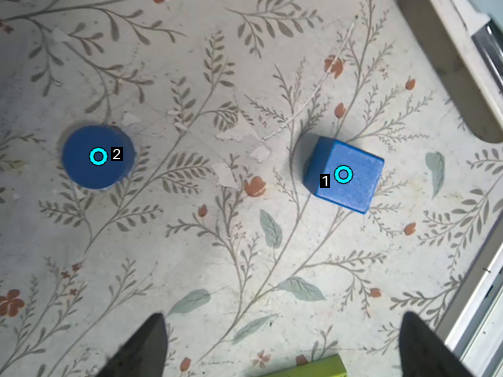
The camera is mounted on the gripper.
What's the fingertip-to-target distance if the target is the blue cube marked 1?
3.4 inches

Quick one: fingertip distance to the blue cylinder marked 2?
4.8 inches

